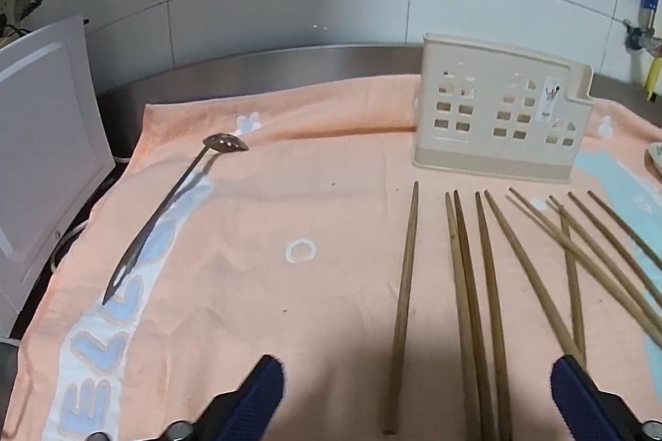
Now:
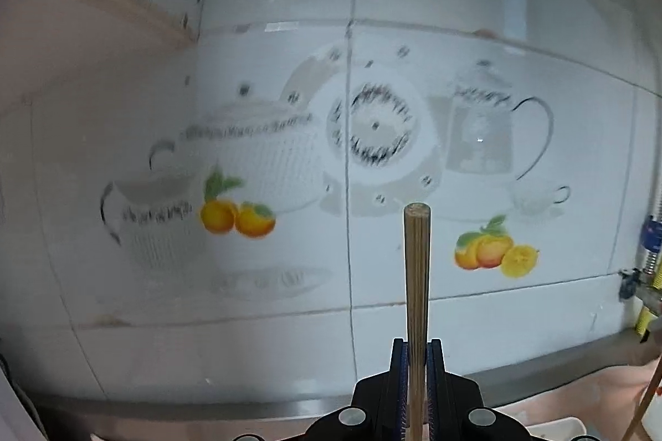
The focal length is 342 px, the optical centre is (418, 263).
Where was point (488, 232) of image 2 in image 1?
out of view
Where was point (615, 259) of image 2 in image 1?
[618, 7]
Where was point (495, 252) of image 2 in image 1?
out of view
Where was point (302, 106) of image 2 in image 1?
out of view
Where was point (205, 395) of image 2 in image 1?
[275, 40]
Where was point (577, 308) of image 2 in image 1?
[588, 33]
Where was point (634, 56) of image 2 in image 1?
out of view
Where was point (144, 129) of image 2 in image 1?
out of view
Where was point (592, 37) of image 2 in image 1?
out of view
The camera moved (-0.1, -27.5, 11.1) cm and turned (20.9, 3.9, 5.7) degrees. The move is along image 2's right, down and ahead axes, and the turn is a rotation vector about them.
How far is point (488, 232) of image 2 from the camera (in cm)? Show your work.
Same point in image 1: out of view, so can't triangulate
Depth ≈ 32.4 cm
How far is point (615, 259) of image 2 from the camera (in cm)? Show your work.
Same point in image 1: (618, 7)
Lens distortion: too large to triangulate
Depth ≈ 40.0 cm
